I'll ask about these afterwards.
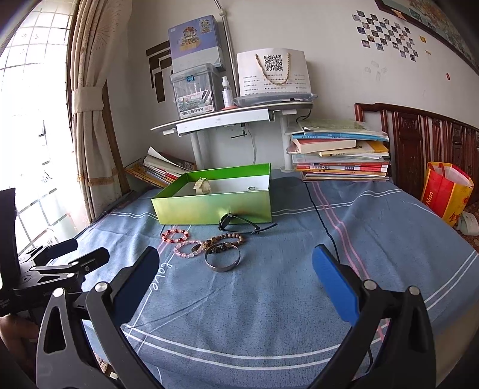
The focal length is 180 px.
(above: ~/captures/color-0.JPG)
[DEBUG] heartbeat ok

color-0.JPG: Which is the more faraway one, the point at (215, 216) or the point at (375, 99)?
The point at (375, 99).
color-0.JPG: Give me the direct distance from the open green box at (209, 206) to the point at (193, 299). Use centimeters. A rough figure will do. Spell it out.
Twenty centimetres.
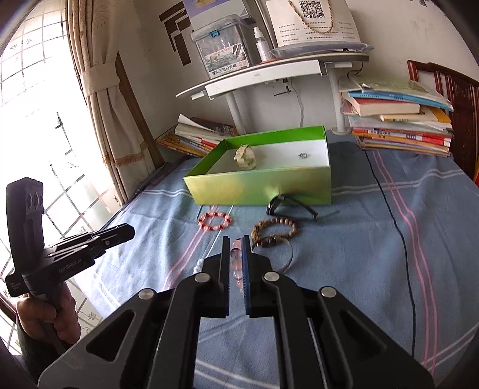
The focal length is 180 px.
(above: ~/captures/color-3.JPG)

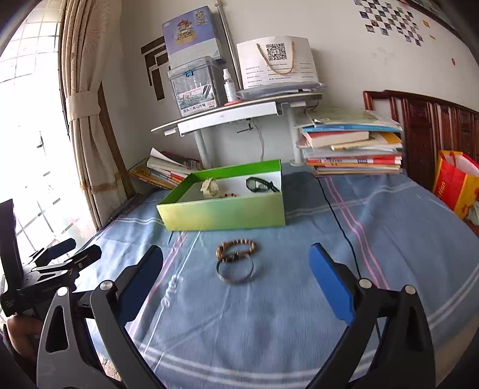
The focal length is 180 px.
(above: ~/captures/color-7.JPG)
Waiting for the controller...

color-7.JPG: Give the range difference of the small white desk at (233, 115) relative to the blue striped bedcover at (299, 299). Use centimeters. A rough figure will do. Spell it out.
Nineteen centimetres.
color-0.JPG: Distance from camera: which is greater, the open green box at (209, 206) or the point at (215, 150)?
The point at (215, 150).
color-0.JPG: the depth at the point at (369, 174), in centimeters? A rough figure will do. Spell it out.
Forty-five centimetres.
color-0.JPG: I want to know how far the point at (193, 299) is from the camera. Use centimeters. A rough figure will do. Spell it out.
Twenty-two centimetres.
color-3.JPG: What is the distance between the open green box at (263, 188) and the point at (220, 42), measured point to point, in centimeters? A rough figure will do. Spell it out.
Forty-three centimetres.
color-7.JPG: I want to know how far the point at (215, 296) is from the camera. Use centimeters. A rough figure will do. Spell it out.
Twenty-four centimetres.
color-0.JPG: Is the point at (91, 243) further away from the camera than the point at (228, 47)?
No.
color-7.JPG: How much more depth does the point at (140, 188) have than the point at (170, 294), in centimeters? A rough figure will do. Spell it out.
Forty-five centimetres.
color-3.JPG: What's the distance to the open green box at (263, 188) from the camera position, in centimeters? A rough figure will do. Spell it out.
Thirty-one centimetres.
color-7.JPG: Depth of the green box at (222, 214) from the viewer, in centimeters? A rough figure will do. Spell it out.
Thirty-six centimetres.
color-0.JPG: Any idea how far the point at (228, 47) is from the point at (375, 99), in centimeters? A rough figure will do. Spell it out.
Sixty-six centimetres.
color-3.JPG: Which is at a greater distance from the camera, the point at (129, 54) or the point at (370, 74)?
The point at (129, 54).
